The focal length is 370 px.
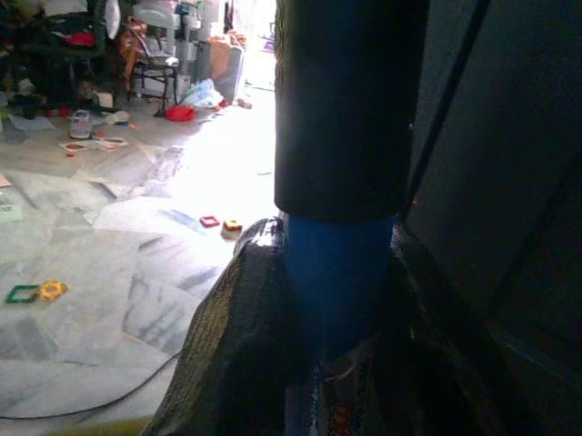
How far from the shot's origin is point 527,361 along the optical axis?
370 millimetres

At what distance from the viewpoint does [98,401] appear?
0.858m

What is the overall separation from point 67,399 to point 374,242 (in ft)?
3.430

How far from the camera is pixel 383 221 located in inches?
2.43

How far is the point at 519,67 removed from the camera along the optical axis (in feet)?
1.044

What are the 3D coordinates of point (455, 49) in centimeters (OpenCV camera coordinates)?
(15.2, -15.3, 34.3)

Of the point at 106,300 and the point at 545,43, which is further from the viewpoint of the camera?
the point at 106,300

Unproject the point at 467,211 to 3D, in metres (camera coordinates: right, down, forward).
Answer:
(0.179, -0.002, 0.374)

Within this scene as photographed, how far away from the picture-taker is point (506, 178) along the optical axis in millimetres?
345

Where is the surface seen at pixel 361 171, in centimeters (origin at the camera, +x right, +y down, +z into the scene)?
(1.1, -0.7, 5.9)

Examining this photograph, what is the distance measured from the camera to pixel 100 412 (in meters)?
0.839

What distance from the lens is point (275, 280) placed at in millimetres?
64

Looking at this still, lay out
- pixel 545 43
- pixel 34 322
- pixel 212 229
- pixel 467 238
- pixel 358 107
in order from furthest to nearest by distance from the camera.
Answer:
pixel 212 229, pixel 34 322, pixel 467 238, pixel 545 43, pixel 358 107

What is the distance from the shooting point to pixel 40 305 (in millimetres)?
1064

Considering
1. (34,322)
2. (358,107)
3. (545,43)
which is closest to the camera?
(358,107)

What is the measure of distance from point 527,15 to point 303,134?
0.348 metres

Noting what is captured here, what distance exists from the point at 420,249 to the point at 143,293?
1.228 meters

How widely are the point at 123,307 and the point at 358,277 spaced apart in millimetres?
1197

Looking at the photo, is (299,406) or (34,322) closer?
(299,406)

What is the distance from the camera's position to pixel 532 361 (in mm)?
366

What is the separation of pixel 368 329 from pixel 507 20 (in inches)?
13.89

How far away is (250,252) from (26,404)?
1054 mm
